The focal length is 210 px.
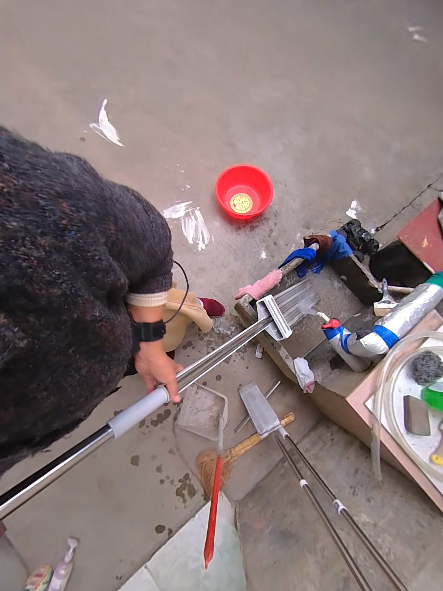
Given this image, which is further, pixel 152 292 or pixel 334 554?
pixel 334 554

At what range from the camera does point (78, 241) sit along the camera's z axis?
14.6 centimetres

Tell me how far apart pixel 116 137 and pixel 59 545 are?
2349 millimetres

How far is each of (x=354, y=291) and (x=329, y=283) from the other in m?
0.13

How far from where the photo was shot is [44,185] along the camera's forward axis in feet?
0.42

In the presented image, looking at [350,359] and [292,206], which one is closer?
[350,359]

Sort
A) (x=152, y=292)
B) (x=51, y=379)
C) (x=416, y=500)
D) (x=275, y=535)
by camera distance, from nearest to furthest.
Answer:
1. (x=51, y=379)
2. (x=152, y=292)
3. (x=416, y=500)
4. (x=275, y=535)

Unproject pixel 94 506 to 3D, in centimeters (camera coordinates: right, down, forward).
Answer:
(-66.5, 111.0, 109.9)

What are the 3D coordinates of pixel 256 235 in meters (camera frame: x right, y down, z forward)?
(0.234, -0.404, 1.418)

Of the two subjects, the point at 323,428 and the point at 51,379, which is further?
the point at 323,428

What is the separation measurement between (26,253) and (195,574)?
1.65 m

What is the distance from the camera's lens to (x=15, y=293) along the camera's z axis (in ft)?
0.42

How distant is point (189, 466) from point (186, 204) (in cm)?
155.7

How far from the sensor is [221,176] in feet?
4.43

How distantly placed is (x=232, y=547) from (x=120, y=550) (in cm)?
56.3

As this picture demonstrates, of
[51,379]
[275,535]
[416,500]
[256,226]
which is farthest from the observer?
[256,226]

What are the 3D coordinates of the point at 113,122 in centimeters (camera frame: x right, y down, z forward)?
(-76.2, -122.9, 148.2)

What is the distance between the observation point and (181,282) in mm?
1320

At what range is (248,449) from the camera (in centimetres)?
111.5

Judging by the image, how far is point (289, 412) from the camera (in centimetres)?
116.8

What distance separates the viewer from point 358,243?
130.7 centimetres

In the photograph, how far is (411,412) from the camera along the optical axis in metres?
0.55

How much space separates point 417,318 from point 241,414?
941 mm
